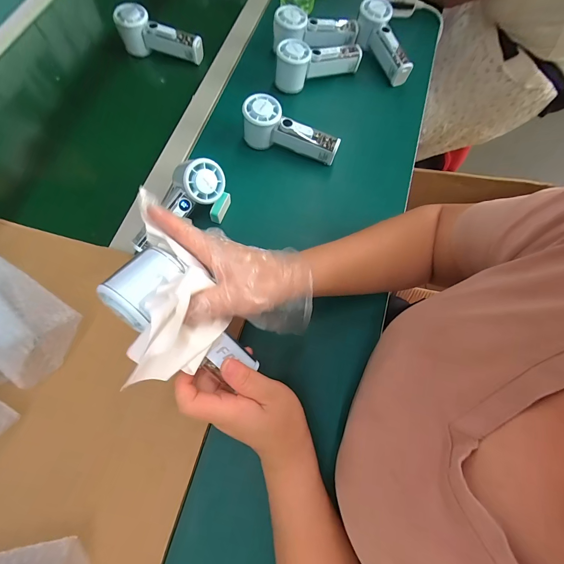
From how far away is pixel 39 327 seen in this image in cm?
30.8

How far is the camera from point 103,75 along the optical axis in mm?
905

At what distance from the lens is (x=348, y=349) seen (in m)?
0.411

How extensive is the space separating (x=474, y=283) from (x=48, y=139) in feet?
4.390

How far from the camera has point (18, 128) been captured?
95.6 cm

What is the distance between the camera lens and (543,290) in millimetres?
212

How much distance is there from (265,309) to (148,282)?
0.328ft

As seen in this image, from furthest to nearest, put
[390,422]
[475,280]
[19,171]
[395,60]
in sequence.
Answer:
[19,171]
[395,60]
[475,280]
[390,422]

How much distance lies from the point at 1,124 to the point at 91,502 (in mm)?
1172

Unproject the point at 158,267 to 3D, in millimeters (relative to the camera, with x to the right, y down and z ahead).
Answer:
(-104, -13, 250)

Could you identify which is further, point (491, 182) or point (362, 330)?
point (491, 182)

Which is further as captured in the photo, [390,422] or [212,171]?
[212,171]

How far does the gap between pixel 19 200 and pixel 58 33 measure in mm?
662

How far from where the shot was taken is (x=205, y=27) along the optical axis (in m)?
0.739

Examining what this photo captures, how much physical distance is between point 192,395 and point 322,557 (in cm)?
17.6

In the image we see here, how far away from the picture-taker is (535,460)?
180 millimetres

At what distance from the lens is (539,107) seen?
73.4 cm

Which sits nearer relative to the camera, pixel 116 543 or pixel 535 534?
pixel 535 534

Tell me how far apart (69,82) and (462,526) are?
1283 mm

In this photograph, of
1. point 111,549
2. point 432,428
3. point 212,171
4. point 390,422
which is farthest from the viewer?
point 212,171

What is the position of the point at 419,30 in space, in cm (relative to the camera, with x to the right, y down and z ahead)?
(30.6, -56.4, 67.1)

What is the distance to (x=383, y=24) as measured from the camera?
524mm

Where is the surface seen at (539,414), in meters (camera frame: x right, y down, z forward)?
(0.154, 0.079, 0.189)
